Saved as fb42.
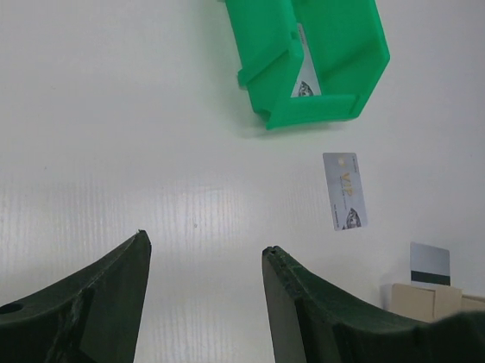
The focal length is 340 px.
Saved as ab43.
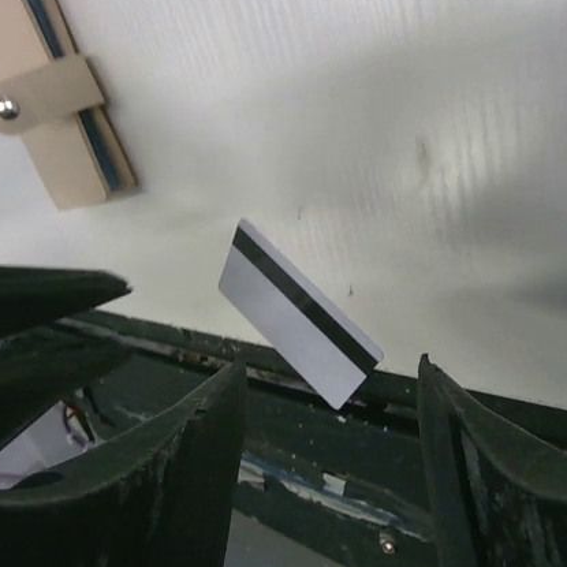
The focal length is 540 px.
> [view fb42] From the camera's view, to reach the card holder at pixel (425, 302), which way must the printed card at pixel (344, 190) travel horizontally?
right
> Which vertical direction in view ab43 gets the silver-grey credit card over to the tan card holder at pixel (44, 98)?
up
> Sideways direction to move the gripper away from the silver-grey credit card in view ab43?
right
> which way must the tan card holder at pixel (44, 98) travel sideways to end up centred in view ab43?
right
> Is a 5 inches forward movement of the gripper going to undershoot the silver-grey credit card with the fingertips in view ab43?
no
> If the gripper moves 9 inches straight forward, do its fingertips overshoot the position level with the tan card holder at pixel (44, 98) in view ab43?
yes
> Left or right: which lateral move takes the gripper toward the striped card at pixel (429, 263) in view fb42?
right
